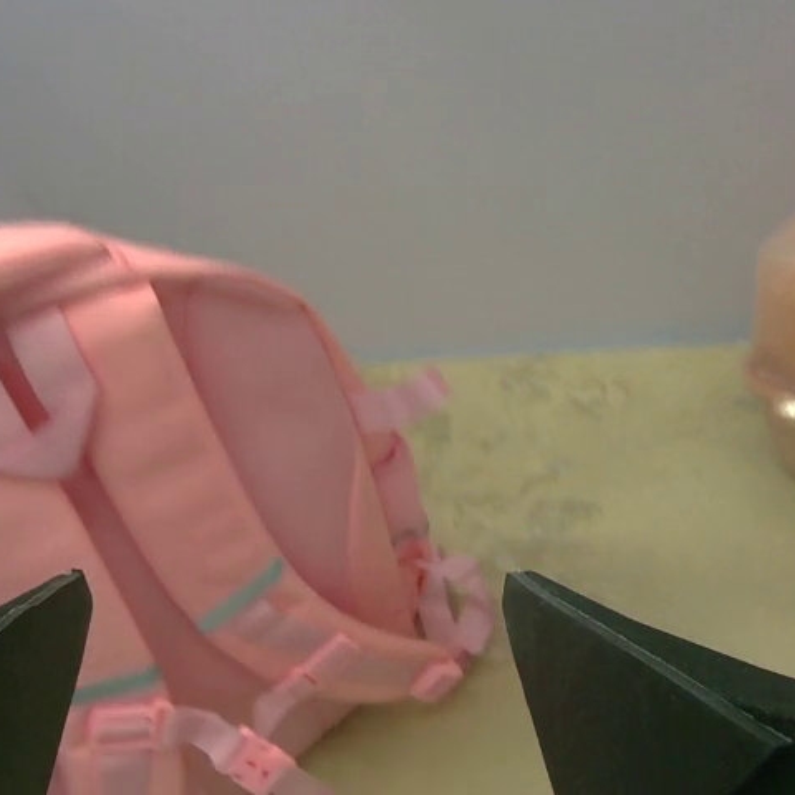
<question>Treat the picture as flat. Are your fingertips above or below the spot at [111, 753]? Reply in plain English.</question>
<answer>In the picture, the fingertips are above the spot at [111, 753].</answer>
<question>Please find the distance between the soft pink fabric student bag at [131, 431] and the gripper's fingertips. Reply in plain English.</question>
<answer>The soft pink fabric student bag sits 19.7 cm from the gripper's fingertips.</answer>
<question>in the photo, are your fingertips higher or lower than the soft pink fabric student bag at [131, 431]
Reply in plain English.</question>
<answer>In the photo, the fingertips appear lower than the soft pink fabric student bag at [131, 431].</answer>
